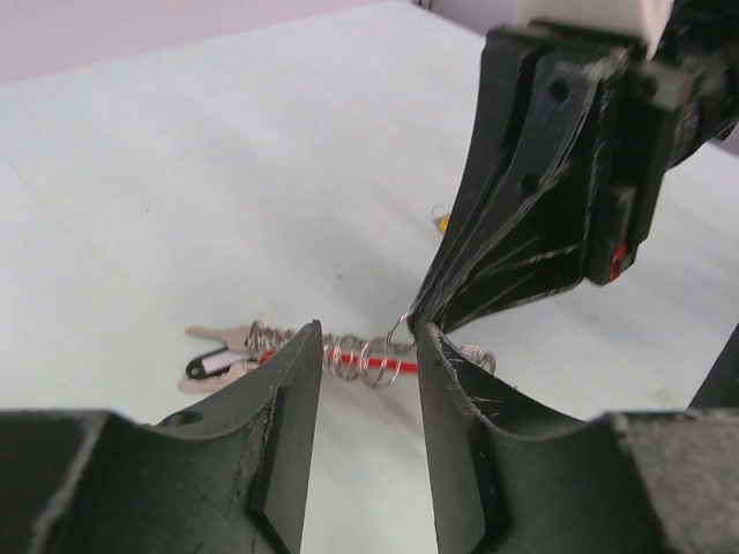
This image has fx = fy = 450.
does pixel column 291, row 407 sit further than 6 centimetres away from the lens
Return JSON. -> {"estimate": true}
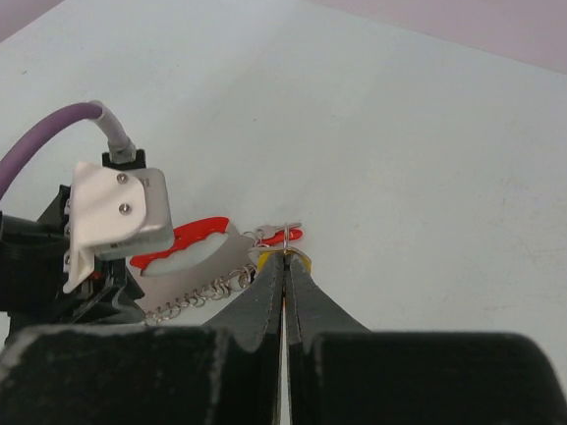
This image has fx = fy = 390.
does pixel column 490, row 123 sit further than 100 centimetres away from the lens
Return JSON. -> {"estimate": false}
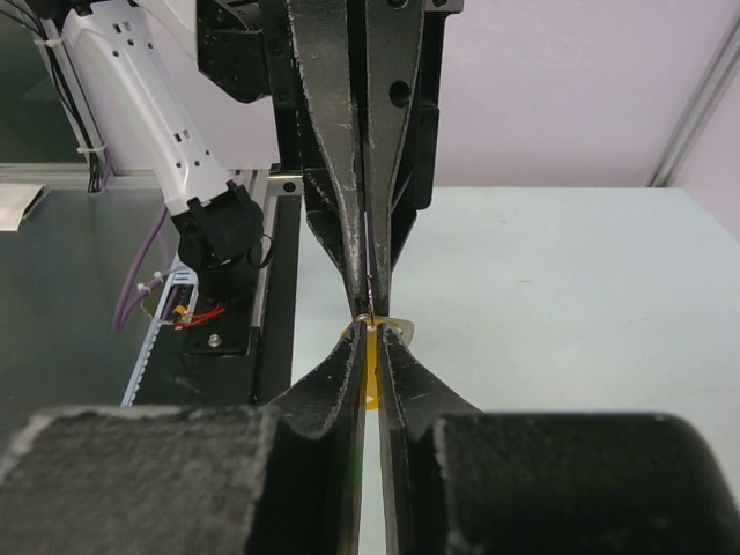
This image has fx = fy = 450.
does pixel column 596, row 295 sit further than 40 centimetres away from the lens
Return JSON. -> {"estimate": true}
